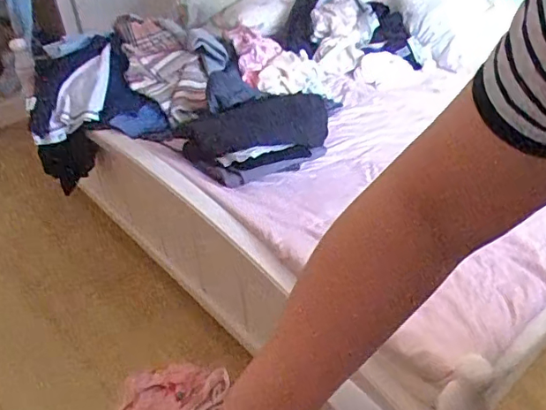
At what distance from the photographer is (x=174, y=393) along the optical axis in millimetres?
1167

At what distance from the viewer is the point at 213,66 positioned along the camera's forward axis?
4.727 feet

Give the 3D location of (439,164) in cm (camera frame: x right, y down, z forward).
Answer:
(11.4, -2.7, 35.2)

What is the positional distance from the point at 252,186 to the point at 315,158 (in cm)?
18.7

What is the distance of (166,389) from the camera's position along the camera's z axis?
118.1 centimetres

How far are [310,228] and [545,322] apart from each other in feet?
1.470

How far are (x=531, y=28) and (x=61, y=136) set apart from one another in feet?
4.079

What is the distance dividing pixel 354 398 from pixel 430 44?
1.380m

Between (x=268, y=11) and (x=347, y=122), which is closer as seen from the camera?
(x=347, y=122)

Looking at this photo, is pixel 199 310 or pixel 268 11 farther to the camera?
pixel 268 11

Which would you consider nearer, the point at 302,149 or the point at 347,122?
the point at 302,149

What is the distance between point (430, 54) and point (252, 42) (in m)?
0.540

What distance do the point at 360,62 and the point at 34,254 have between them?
109.2cm

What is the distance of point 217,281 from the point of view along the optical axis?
1141mm

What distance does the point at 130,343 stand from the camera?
4.181 feet

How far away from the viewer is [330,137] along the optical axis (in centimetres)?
127.9

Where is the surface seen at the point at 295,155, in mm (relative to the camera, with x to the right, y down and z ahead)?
(51, -114, 1205)

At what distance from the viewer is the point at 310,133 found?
4.111 ft

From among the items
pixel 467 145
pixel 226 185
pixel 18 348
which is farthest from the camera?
pixel 18 348

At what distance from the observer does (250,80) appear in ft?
4.686

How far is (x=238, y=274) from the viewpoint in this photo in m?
1.139

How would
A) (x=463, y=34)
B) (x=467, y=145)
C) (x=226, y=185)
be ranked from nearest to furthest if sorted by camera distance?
(x=467, y=145) → (x=226, y=185) → (x=463, y=34)

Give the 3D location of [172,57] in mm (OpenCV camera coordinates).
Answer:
(-275, -402, 1430)
